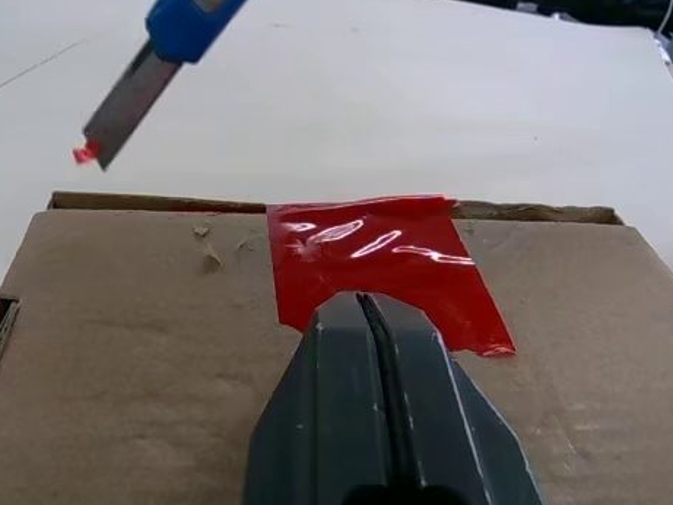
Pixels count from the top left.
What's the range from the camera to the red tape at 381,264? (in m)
About 0.129 m from the camera.
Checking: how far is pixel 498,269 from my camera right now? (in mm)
The camera is 134 mm from pixel 498,269.
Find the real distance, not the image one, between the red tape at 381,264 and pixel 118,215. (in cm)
roughly 6.2 cm
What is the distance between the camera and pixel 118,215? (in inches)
I'd say 5.3 in.
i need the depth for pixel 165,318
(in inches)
The camera is 4.3 in from pixel 165,318.
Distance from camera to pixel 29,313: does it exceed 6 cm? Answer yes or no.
yes
